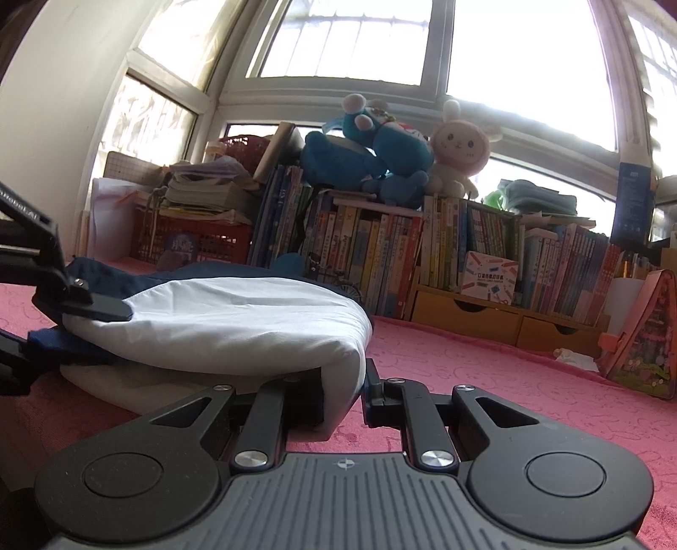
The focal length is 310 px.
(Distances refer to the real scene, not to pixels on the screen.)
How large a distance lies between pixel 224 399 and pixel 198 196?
661 mm

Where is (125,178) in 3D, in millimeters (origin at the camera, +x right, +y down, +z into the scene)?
(-578, -294, 639)

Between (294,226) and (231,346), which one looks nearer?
(231,346)

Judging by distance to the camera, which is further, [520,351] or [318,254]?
[318,254]

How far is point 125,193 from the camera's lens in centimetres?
63.6

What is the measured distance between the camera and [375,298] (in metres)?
0.69

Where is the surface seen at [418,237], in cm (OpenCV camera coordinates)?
(15.1, -11.3, 65.3)

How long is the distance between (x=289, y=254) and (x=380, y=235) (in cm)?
20.1

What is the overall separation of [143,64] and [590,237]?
1199 mm

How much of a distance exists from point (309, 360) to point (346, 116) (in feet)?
2.29

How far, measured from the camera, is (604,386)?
0.40 m

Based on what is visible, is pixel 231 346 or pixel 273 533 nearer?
pixel 273 533

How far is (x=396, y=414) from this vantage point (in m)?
0.09

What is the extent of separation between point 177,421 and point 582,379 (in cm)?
61.0

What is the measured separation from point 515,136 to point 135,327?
943 millimetres

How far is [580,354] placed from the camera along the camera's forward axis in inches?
20.18

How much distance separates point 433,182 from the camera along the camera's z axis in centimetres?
69.2

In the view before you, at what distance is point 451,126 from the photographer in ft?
2.26

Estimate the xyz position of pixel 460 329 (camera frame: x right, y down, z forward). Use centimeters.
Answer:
(23.5, 8.0, 62.0)

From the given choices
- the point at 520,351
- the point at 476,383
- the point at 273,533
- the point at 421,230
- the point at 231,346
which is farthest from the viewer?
the point at 421,230

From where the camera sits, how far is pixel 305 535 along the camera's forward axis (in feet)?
0.12

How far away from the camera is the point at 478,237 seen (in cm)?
67.6

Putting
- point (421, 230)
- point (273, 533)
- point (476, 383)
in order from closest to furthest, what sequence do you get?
point (273, 533)
point (476, 383)
point (421, 230)
